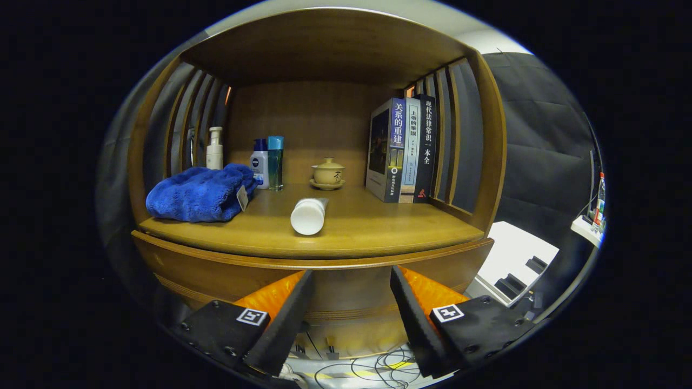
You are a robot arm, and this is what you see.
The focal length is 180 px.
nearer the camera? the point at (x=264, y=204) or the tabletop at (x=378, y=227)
The tabletop at (x=378, y=227).
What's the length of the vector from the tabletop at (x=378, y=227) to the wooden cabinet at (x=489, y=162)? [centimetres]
20.2 cm.
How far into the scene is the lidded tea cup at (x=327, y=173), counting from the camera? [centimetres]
41.1 cm.
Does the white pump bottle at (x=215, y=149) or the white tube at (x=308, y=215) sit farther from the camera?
The white pump bottle.
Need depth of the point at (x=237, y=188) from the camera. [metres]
0.243 m.
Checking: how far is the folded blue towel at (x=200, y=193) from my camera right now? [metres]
0.169 m.
